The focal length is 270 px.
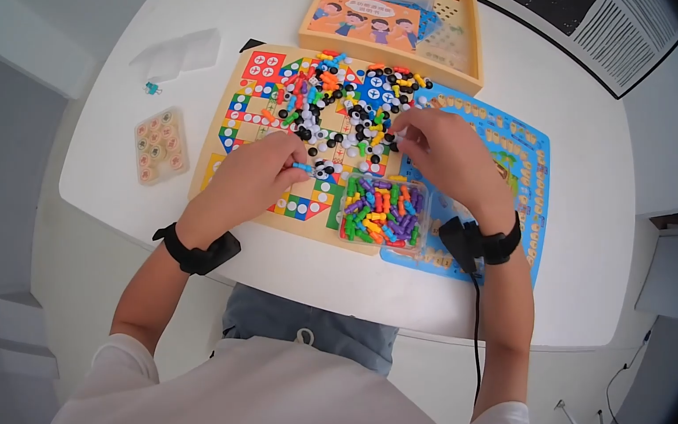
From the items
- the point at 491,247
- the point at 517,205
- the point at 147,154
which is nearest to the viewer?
the point at 491,247

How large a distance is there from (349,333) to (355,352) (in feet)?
0.15

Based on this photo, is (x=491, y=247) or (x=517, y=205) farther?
(x=517, y=205)

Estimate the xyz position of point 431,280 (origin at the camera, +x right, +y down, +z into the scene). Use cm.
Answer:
(13.2, 9.5, 35.8)

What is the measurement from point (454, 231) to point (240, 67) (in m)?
0.40

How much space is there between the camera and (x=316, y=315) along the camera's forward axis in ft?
1.64

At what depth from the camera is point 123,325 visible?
241mm

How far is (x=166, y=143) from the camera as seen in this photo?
34.2 cm

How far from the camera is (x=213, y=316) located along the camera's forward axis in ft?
2.00

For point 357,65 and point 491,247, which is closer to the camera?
point 491,247

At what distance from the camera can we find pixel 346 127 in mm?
374

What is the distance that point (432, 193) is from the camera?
0.36m

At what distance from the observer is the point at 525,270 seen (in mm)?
272

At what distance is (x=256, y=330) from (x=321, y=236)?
229 millimetres

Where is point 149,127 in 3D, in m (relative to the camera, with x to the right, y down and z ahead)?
(-0.299, -0.136, 0.341)

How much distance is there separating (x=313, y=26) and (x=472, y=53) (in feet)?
0.95

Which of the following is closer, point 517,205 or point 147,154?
point 147,154

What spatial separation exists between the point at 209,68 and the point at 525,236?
595 millimetres

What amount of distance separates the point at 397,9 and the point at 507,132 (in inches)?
11.60

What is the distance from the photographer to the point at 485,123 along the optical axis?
384 mm

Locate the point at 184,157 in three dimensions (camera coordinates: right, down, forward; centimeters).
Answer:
(-23.4, -8.4, 36.2)

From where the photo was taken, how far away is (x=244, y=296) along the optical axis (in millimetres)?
508

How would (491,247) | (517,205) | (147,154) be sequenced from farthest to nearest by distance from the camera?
1. (517,205)
2. (147,154)
3. (491,247)
